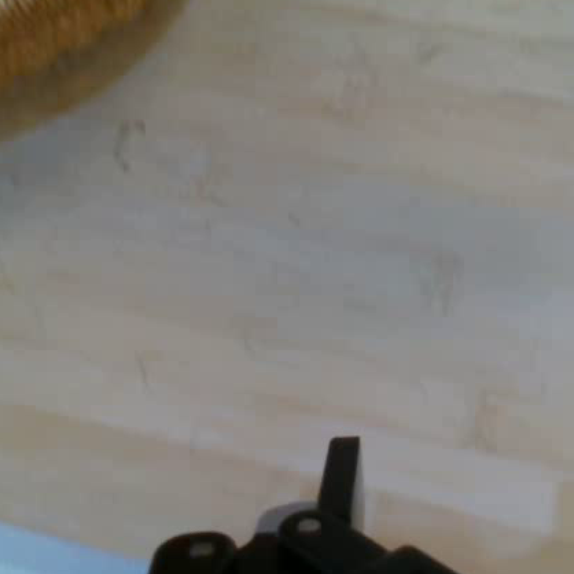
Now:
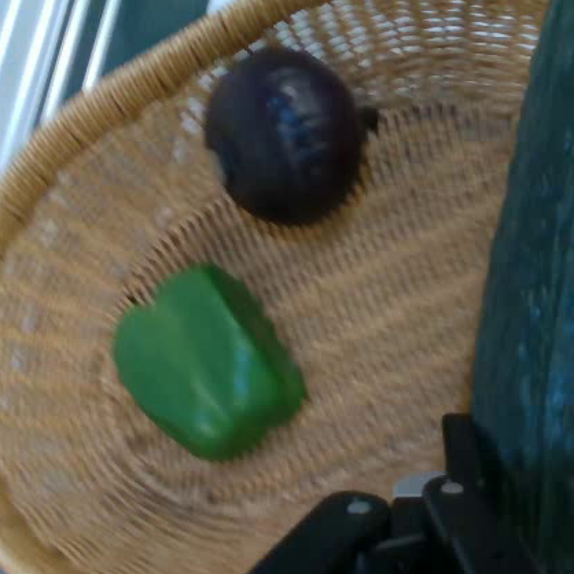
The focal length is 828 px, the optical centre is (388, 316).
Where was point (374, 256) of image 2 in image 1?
out of view
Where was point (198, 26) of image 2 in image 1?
out of view
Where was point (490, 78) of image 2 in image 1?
out of view
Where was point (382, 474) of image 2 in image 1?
out of view
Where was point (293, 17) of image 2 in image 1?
out of view
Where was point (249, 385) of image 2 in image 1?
out of view
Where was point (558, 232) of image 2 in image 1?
out of view
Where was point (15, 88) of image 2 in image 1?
out of view
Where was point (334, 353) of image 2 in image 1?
out of view
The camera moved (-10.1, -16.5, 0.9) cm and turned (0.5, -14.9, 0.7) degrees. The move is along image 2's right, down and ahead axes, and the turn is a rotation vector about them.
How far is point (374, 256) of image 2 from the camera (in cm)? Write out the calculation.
In image 1: out of view, so can't triangulate
Depth by eye ~ 41.2 cm
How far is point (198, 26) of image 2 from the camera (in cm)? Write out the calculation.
In image 1: out of view, so can't triangulate
Depth by eye ~ 38.7 cm
